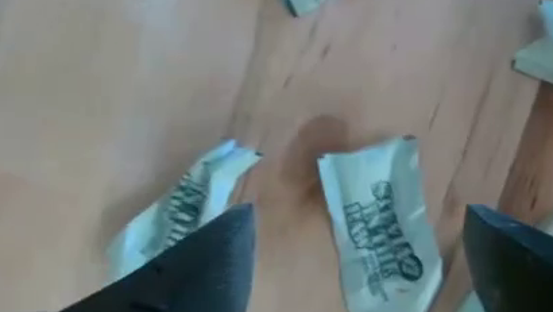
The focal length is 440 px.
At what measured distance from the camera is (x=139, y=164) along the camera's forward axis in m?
0.15

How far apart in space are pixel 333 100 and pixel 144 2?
0.227 ft

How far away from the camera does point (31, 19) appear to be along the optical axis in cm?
14.7

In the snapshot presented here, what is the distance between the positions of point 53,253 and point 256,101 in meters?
0.08

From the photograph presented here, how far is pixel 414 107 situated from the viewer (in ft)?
0.47

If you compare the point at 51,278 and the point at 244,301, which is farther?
the point at 51,278

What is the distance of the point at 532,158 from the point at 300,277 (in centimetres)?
8.9

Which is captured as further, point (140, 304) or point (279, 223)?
point (279, 223)

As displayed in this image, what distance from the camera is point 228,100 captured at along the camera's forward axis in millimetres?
146

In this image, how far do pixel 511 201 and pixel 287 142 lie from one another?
7.9cm

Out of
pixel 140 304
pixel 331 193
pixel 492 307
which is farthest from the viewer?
pixel 331 193

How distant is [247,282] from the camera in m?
0.10

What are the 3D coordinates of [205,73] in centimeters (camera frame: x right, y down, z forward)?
(-2.3, -2.7, 14.6)

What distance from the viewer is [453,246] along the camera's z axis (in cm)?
14.4

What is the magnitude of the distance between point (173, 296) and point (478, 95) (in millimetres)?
121

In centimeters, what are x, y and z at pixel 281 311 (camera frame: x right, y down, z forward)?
(0.2, 5.1, 14.7)

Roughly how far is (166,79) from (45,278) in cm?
7.5

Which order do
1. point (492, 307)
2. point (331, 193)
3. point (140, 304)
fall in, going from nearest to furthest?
point (140, 304) → point (492, 307) → point (331, 193)

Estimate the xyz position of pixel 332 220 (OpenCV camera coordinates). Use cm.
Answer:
(1.9, 2.1, 14.4)

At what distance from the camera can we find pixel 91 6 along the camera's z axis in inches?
5.77

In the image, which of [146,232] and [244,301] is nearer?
[244,301]

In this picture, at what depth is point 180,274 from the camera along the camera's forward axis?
7.2cm

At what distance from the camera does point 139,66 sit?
5.77 inches
